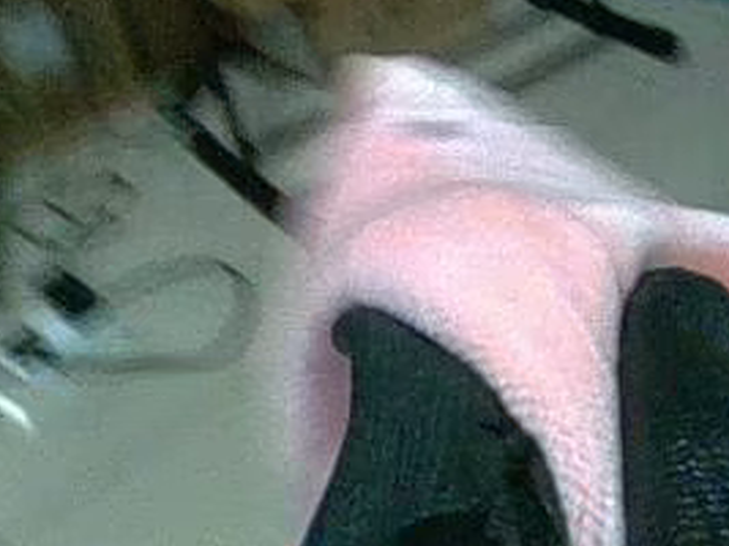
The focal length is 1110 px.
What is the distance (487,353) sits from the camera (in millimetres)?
71

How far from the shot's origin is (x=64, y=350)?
129.1cm

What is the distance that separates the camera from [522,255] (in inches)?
3.10

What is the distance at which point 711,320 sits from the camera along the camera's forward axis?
7.6 centimetres

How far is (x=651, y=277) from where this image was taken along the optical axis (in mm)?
85

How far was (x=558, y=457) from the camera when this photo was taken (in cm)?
6.7

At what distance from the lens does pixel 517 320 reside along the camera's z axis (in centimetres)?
7.3

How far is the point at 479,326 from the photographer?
7.2cm

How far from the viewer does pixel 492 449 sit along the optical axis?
0.065 meters
